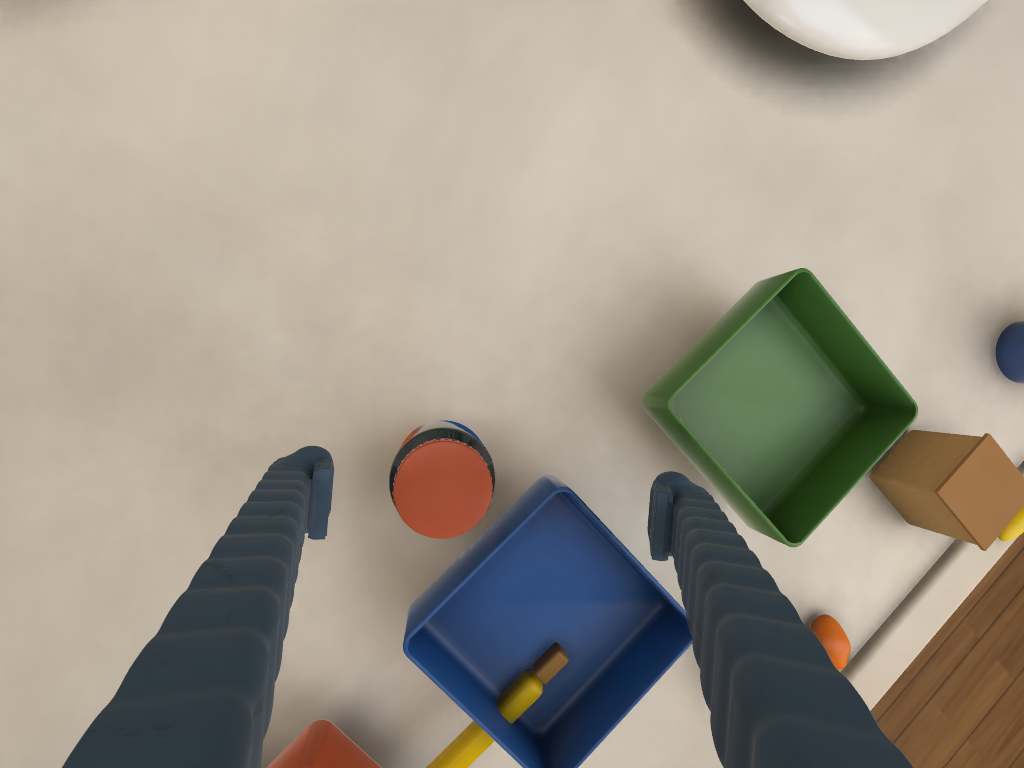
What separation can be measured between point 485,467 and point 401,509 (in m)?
0.055

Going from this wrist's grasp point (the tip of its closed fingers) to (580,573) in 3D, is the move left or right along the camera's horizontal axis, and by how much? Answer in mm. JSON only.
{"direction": "right", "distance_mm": 61}

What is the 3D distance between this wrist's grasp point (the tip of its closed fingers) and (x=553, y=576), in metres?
0.091

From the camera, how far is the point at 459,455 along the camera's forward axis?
0.940 feet

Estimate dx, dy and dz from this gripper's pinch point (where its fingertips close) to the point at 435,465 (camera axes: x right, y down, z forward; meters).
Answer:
(-0.034, -0.021, -0.010)

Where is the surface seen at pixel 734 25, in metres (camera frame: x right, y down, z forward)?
(0.192, -0.309, 0.410)

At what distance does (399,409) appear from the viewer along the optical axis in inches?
14.52

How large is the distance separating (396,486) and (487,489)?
5.4 centimetres

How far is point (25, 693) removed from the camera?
1.086 feet

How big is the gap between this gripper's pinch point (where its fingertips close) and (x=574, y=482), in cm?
11.5

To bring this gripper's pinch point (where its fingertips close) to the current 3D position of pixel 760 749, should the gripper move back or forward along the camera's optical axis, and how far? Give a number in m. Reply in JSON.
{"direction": "back", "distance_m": 0.215}

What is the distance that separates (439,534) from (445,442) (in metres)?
0.055

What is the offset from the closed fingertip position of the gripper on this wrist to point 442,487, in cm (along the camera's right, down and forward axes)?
(-3.0, -0.8, -1.0)

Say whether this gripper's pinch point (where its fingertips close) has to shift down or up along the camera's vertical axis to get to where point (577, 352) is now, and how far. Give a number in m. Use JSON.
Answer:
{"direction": "up", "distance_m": 0.096}

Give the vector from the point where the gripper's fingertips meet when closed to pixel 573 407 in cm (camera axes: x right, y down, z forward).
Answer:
(6.2, -5.1, 9.5)

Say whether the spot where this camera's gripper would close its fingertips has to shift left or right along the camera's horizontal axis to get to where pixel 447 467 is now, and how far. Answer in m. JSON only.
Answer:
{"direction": "left", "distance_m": 0.027}

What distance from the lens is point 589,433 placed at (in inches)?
15.45

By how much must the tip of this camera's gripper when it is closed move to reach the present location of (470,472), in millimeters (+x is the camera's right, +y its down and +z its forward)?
(-13, -16, -7)

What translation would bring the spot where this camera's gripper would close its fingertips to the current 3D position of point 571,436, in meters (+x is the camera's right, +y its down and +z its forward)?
(0.060, -0.027, 0.095)

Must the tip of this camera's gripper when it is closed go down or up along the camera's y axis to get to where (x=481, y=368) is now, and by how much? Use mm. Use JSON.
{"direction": "up", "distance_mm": 82}
